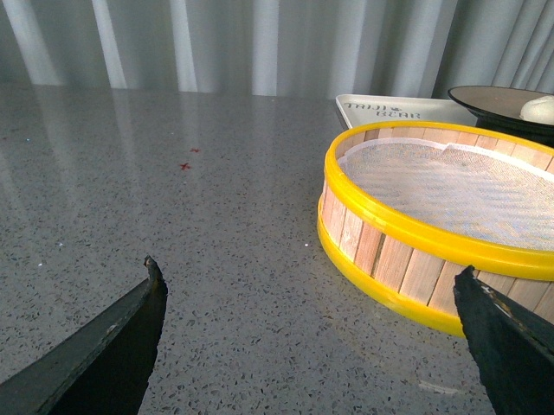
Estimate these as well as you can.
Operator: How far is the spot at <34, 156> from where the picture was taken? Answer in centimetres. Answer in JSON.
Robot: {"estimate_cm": 40.8}
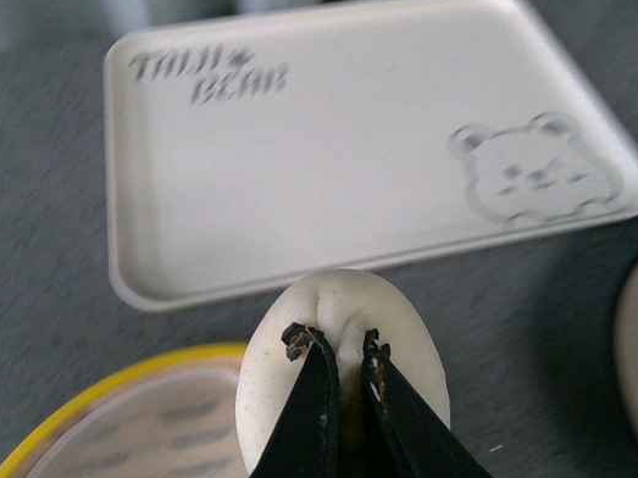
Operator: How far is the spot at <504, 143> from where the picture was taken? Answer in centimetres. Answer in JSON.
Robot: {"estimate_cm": 39.3}
